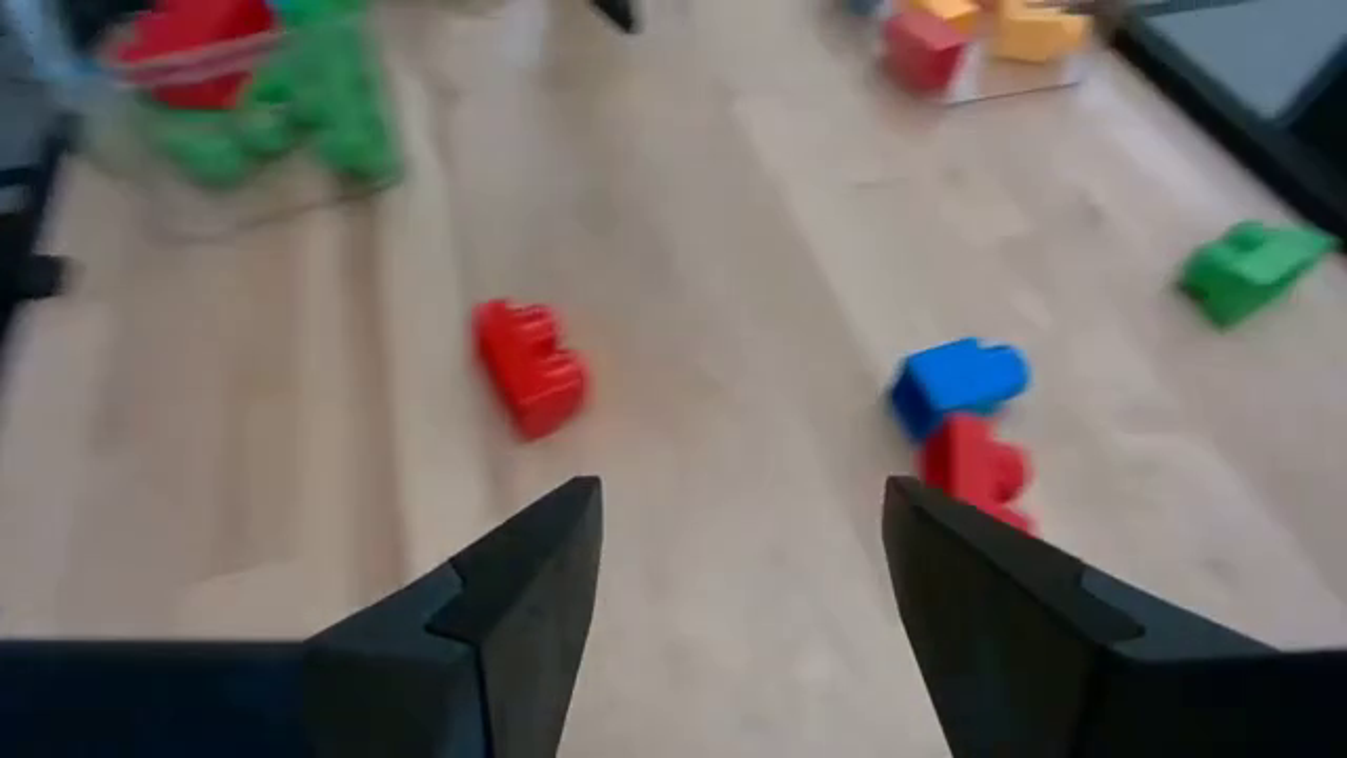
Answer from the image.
### To crop the blue block at (956,377) out of the photo while keeping the small red block at (922,43), which edge should you trim from: top or bottom?
bottom

### Suppose a person claims the blue block at (956,377) is farther from the lens than the small red block at (922,43). Is that person wrong or right?
wrong

### If someone said the blue block at (956,377) is nearer the camera than the small red block at (922,43), would they be right or wrong?
right

